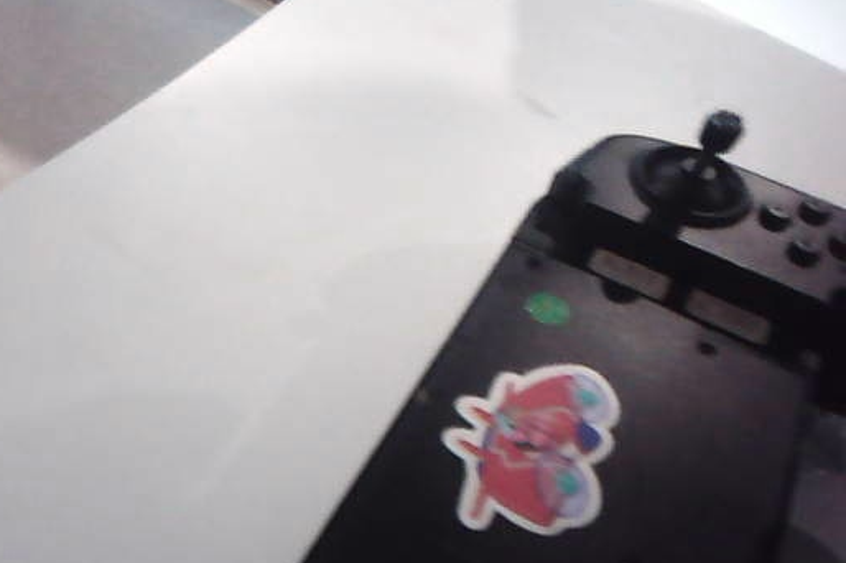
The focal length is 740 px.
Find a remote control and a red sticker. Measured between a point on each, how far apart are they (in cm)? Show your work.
Remote control: at (581, 521), depth ≈ 15.4 cm
Red sticker: at (532, 448), depth ≈ 16.3 cm
Offset in the image plane ≈ 1.5 cm
Depth offset = 16.3 - 15.4 = 0.9 cm
Total distance = √(offset in the image plane² + depth offset²) = √(1.5² + 0.9²) = 1.7 cm
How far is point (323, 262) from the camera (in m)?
0.227
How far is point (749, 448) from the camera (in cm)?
16.8
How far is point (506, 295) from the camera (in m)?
0.192
